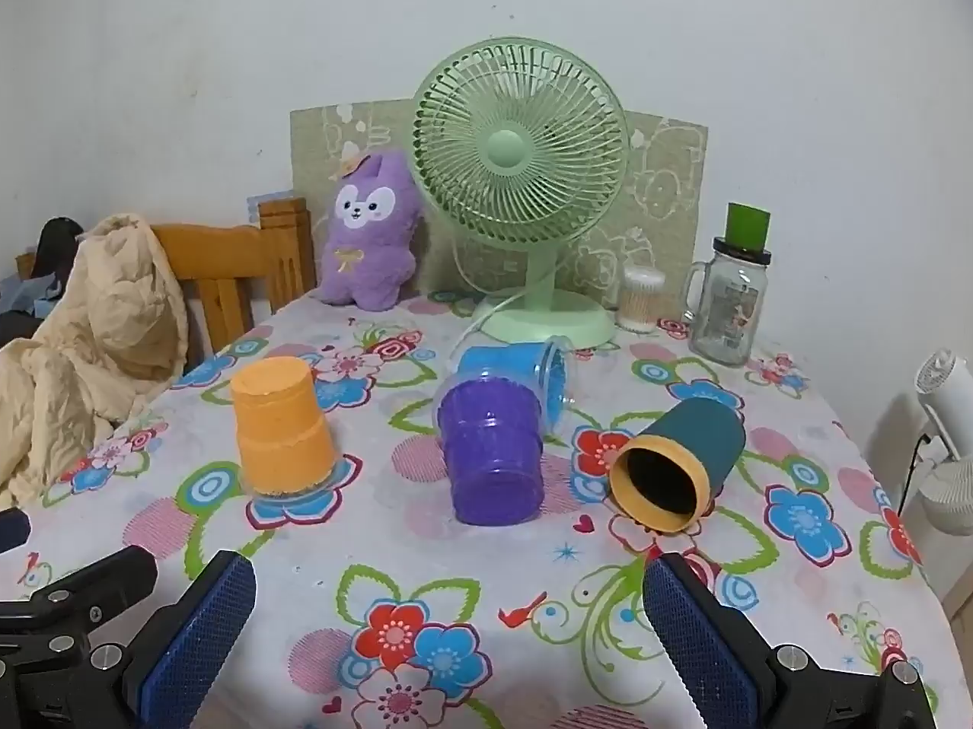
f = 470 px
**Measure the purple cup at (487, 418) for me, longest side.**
9.2 cm

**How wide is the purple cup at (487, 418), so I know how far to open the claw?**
5.9 cm

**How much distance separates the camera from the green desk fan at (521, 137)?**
35.7 cm

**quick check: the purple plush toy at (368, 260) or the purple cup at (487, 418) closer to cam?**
the purple cup

